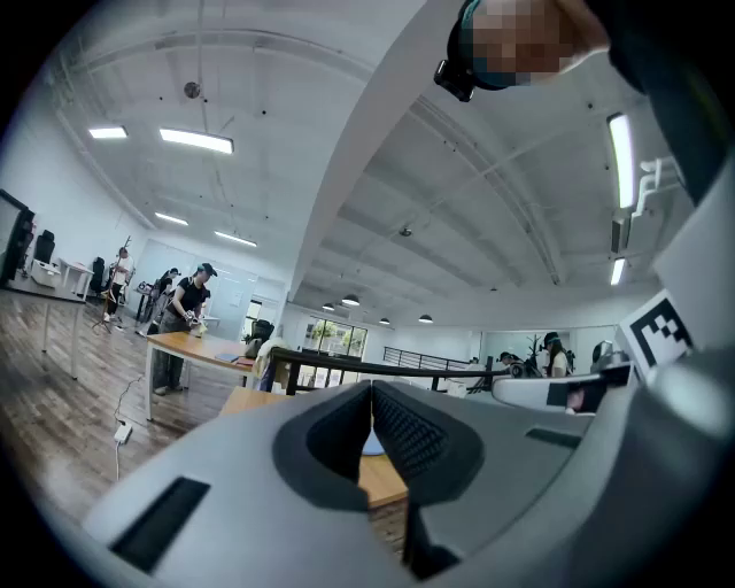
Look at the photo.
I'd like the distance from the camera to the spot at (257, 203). 11.3 feet
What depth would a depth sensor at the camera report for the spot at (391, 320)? 23.7 feet
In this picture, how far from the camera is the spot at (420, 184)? 7.8 feet
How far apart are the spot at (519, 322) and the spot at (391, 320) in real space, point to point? 15.4 feet
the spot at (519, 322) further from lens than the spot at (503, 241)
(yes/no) Yes
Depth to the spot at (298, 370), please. 3.5 feet
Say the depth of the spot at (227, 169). 8.0 feet
